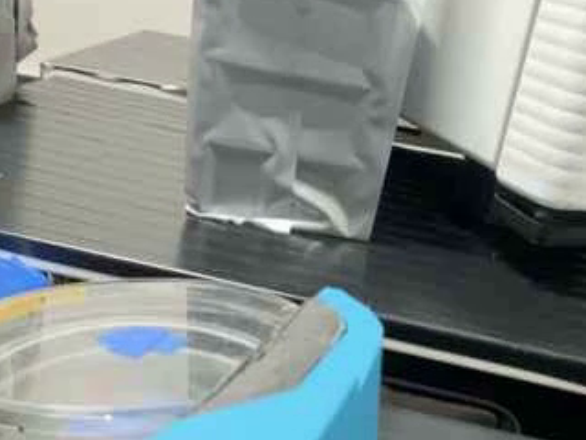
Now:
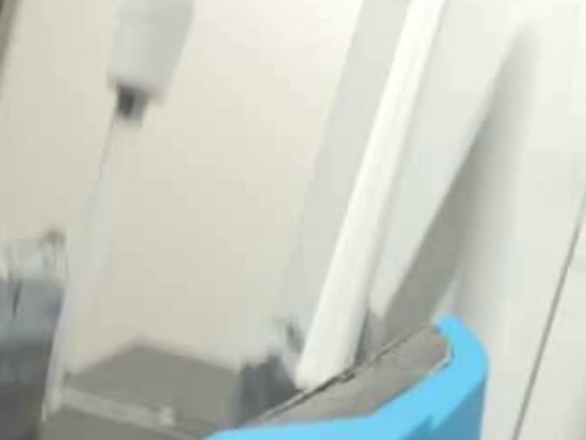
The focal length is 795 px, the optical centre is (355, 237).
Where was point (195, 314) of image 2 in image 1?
hidden
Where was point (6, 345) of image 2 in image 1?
out of view
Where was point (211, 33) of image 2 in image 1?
out of view
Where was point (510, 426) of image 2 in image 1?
out of view
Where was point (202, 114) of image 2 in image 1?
out of view
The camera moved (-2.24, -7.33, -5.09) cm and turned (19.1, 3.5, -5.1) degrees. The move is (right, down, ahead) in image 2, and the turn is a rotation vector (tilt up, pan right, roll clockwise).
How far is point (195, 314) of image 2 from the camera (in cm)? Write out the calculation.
In image 1: hidden, so can't triangulate
Depth ≈ 137.3 cm
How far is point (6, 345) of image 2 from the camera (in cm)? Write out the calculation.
In image 1: out of view, so can't triangulate
Depth ≈ 46.6 cm
